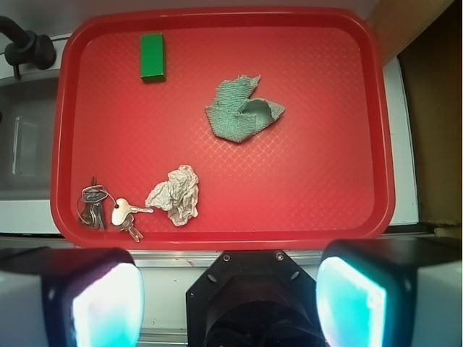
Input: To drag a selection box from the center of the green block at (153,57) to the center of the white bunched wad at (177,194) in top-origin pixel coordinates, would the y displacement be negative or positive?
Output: positive
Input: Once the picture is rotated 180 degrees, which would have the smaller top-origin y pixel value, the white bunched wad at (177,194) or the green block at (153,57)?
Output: the white bunched wad
